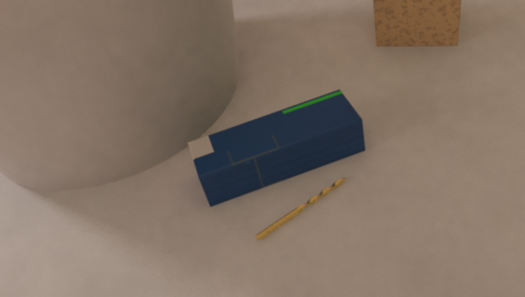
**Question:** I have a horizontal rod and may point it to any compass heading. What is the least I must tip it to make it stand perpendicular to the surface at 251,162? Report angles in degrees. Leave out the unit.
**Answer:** 2

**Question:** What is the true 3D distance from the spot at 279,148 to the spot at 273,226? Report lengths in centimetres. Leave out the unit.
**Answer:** 3.9

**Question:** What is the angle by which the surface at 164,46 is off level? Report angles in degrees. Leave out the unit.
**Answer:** 85

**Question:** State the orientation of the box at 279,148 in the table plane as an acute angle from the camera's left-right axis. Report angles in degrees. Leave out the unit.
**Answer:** 17

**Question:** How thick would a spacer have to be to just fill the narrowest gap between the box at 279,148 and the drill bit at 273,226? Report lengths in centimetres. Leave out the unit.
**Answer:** 1.4

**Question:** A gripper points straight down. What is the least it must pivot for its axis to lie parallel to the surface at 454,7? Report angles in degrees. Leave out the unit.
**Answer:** 0

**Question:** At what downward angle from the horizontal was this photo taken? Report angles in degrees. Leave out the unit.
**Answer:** 41

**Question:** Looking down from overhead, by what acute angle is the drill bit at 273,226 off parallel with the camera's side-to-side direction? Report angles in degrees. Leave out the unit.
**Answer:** 34

